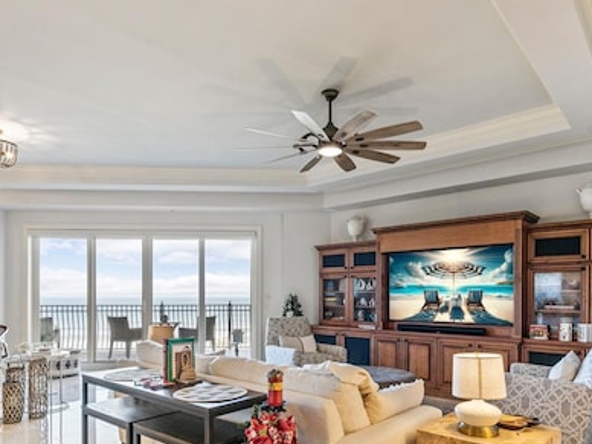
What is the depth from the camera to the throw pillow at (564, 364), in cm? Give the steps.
Edges: (550, 380), (577, 354)
Actual span parallel to the image plane ≈ 31.6 cm
Span in pixels = √((577 − 550)² + (380 − 354)²) = 37 px
Focal length ≈ 450 px
Depth = focal length × actual span / span in pixels = 450 × 31.6 / 37 = 384.3 cm
